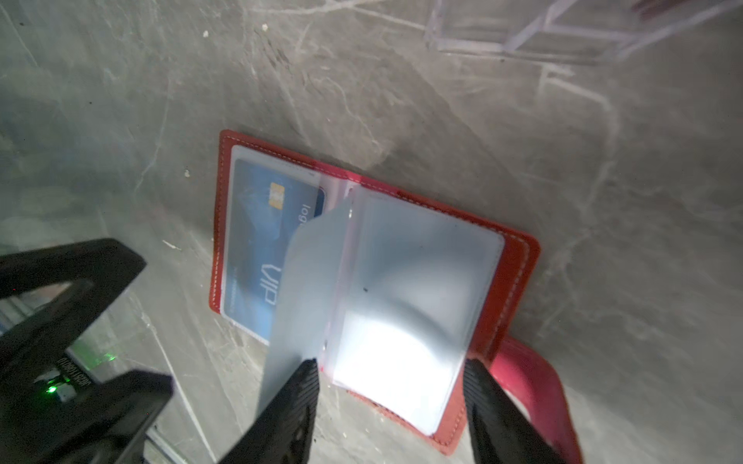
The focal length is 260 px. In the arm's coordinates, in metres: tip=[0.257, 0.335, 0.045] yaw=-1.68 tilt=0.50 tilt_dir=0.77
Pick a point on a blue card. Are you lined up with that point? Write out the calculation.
Blue card: pixel (274, 202)
Spot straight below the gripper: (405, 338)
Error right in the picture ≈ -0.076 m
Error up in the picture ≈ 0.054 m
Picture right, in the arm's axes = (cos(yaw), sin(yaw)) = (cos(-1.68), sin(-1.68)) = (-0.109, -0.994)
Picture up, in the arm's axes = (-sin(yaw), cos(yaw)) = (0.994, -0.109)
Move = error right × picture right + error up × picture up = -0.076 × (-0.109, -0.994) + 0.054 × (0.994, -0.109) = (0.062, 0.070) m
New position = tip + move = (0.257, 0.335) + (0.062, 0.070) = (0.319, 0.405) m
Length of the move = √(0.062² + 0.070²) = 0.094 m
Lined up (within 0.02 m)? 0.094 ≥ 0.02, so no
